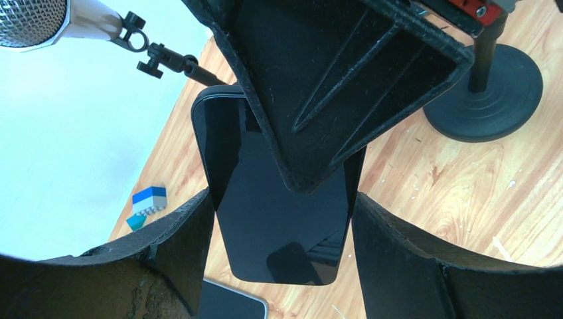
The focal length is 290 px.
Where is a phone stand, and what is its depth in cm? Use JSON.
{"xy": [489, 103], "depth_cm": 30.0}
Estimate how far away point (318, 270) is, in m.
0.176
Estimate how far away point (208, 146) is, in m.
0.123
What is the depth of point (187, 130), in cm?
56.9
